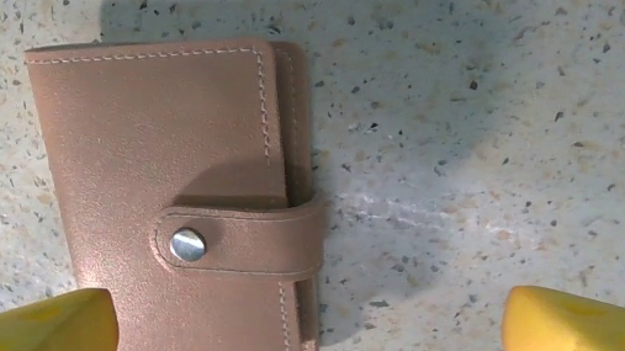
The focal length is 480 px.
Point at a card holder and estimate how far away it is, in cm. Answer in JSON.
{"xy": [178, 142], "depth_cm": 12.5}
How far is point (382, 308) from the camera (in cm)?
14.8
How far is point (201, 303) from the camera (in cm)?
13.9
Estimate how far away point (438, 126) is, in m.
0.128
